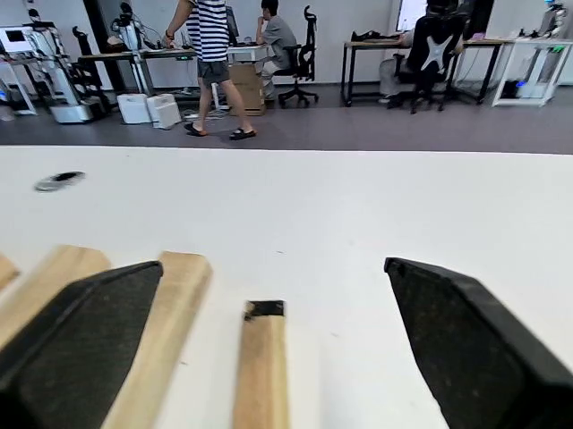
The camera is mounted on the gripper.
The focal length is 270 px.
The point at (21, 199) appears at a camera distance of 320 mm.
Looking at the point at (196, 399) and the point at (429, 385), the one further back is the point at (196, 399).
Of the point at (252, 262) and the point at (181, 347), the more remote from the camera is the point at (252, 262).
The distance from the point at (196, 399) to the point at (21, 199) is 345 mm.
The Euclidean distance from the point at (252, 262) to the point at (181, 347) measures 81 mm.
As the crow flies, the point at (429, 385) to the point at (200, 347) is 129 mm.
